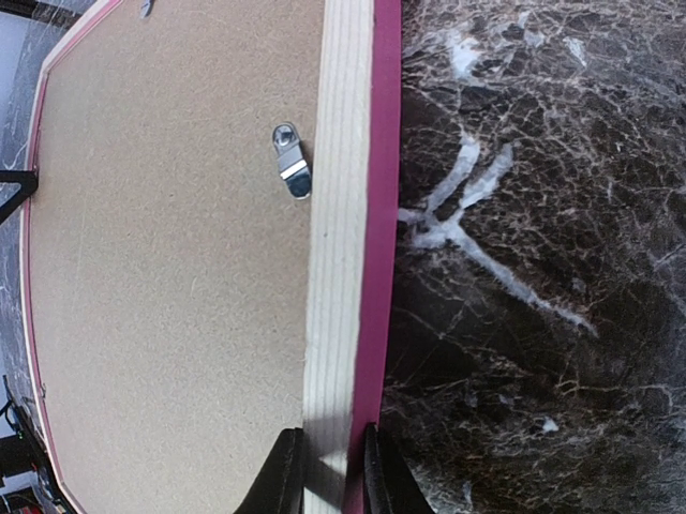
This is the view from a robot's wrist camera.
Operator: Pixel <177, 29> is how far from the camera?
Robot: 13.1 centimetres
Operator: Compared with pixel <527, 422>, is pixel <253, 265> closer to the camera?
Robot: nope
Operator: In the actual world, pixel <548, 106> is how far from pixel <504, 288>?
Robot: 4.6 centimetres
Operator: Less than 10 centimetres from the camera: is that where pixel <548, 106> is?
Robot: yep
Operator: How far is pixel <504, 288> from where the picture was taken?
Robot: 8.2 centimetres
